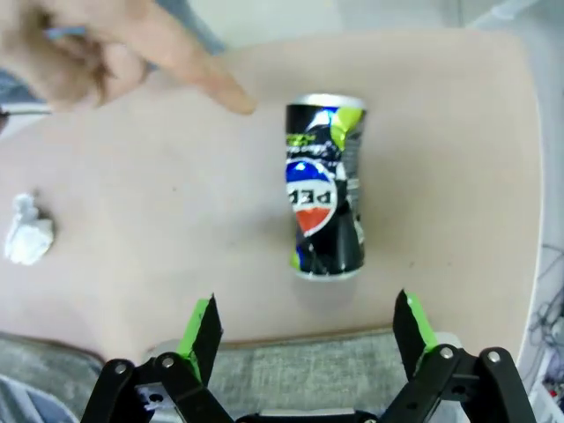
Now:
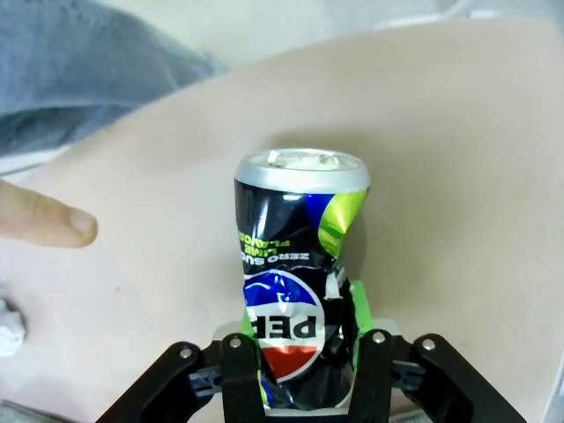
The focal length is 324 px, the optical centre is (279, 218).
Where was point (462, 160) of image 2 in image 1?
[447, 117]
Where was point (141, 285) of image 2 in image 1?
[197, 185]
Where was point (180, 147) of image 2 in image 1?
[255, 80]
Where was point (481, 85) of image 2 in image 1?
[464, 71]
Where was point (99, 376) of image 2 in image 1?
[124, 283]
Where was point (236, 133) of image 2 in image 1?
[298, 76]
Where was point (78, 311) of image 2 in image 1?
[124, 213]
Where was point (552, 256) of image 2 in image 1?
[514, 202]
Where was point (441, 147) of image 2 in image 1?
[434, 106]
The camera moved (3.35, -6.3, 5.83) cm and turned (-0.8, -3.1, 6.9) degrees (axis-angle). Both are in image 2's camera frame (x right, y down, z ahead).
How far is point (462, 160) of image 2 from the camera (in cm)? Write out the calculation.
Match in image 1: (447, 117)
Lens distortion: too large to triangulate
Depth ≈ 14.0 cm
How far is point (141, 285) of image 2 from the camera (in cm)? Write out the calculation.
Match in image 1: (197, 185)
Lens distortion: too large to triangulate
Depth ≈ 18.6 cm
